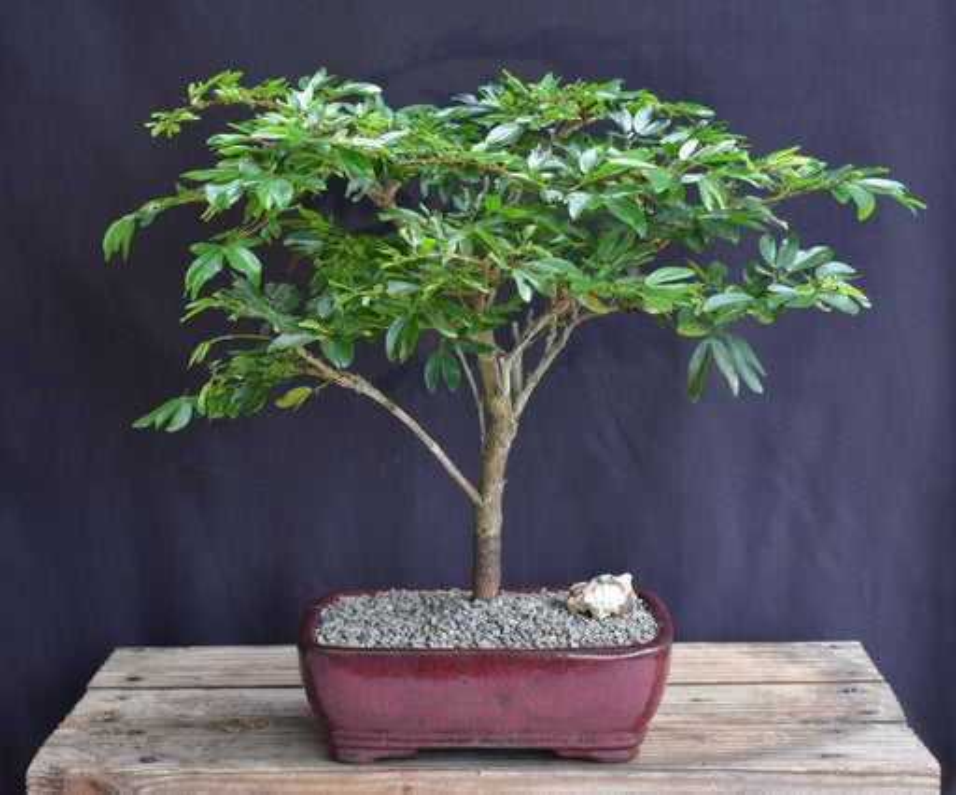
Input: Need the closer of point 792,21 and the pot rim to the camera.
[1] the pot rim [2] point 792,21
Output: 1
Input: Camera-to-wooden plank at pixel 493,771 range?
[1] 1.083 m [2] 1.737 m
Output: 1
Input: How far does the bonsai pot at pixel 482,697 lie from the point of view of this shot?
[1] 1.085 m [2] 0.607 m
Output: 1
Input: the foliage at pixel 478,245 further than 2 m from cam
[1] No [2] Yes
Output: 1
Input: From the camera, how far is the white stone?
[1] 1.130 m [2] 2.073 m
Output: 1
